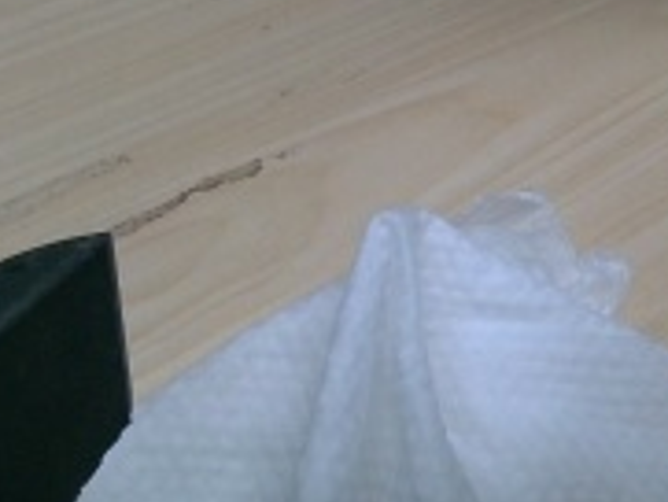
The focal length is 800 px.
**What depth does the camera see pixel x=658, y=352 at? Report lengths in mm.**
~154 millimetres

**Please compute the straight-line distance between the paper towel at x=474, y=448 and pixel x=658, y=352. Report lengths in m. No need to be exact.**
~0.04 metres

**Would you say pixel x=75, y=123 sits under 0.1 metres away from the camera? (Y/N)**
N

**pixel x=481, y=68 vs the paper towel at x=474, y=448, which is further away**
pixel x=481, y=68

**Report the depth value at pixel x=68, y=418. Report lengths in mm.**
~85 millimetres

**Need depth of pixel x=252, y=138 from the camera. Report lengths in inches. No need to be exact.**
~9 inches

